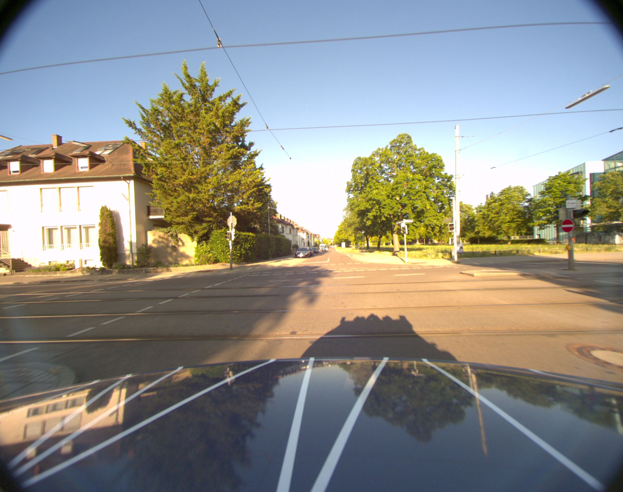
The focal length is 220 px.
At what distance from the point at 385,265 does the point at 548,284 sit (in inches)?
384

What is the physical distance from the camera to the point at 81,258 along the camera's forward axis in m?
17.7

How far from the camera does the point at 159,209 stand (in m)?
18.6

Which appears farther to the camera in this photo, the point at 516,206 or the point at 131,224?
the point at 516,206

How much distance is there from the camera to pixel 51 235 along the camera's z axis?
18.4 m

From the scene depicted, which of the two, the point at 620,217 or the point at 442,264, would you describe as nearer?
the point at 442,264

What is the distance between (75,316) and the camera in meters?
5.82

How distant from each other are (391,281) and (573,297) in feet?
16.8

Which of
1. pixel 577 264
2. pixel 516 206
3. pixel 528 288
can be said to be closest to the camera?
pixel 528 288

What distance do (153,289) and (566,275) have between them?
1760cm

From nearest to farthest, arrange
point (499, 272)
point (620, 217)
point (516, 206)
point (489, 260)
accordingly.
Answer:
point (499, 272) → point (489, 260) → point (620, 217) → point (516, 206)

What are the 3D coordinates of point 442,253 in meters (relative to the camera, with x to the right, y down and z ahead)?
(12.65, 0.51, 21.33)

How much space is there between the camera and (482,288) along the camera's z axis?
7.47m

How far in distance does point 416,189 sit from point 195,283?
19946 mm

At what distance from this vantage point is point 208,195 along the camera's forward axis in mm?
14785

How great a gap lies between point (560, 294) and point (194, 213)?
18.7 m

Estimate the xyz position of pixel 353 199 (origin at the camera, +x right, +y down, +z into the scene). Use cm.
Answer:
(465, -557, 2469)

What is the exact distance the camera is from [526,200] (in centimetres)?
3814

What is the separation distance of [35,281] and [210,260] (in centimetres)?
1042

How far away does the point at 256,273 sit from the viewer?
1568cm

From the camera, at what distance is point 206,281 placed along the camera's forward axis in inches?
455

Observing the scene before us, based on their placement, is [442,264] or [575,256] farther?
[575,256]

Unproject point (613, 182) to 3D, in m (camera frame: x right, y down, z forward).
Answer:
(32.53, -7.16, 23.64)
